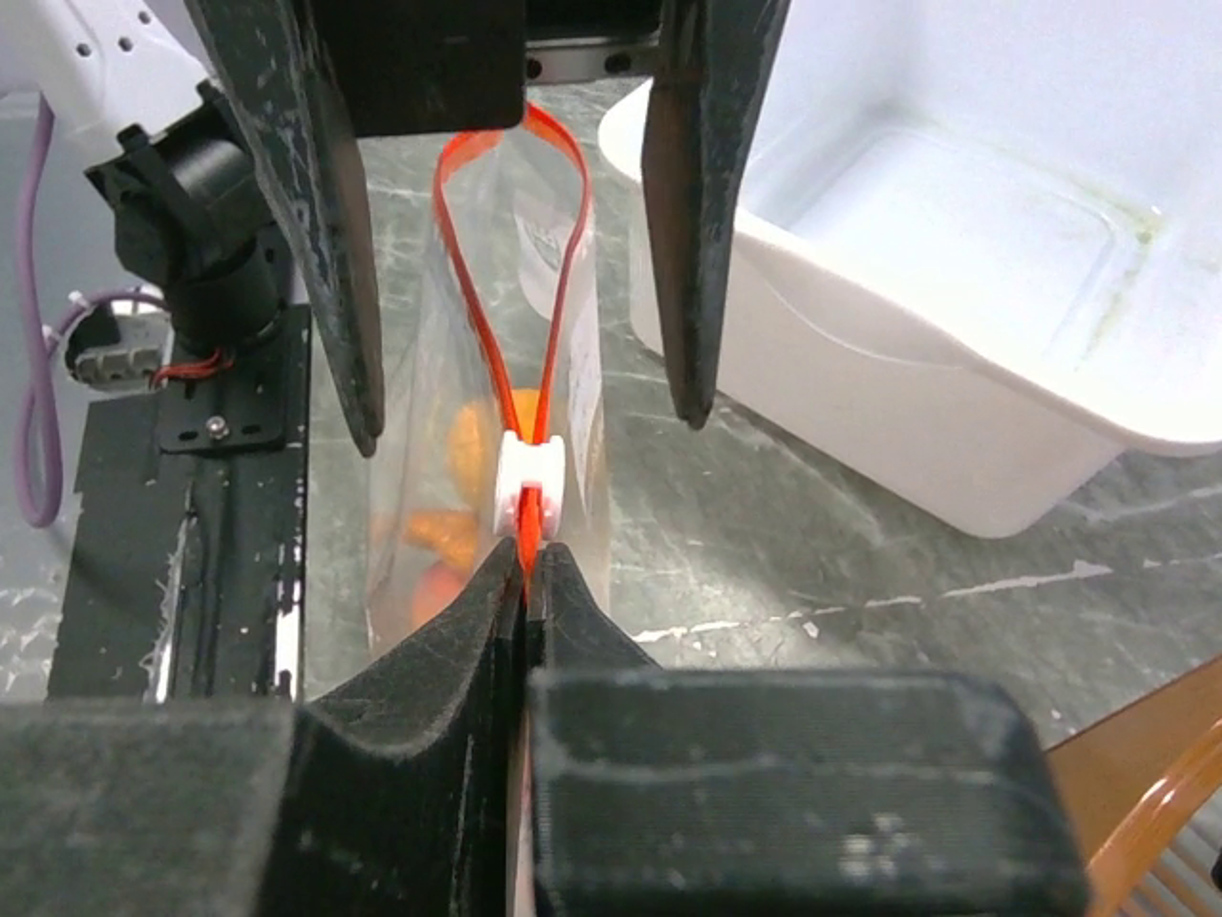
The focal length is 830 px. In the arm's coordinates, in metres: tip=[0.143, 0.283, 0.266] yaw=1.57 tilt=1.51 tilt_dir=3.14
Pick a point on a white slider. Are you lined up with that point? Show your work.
White slider: at (529, 482)
Where the gripper would land if lowered straight down: (533, 558)
Gap right in the image ≈ -0.001 m
Gap up in the image ≈ 0.004 m
Image right, in the arm's axes = (cos(yaw), sin(yaw)) = (cos(1.57), sin(1.57)) = (0.001, 1.000)
Image up, in the arm's axes = (-sin(yaw), cos(yaw)) = (-1.000, 0.001)
Move = gap right × image right + gap up × image up = -0.001 × (0.001, 1.000) + 0.004 × (-1.000, 0.001) = (-0.004, -0.001) m
Target = tip + move = (0.143, 0.283) + (-0.004, -0.001) = (0.139, 0.282) m
Distance to move = √((-0.004)² + (-0.001)²) = 0.004 m
Lined up (within 0.02 m)? 0.004 < 0.02, so yes
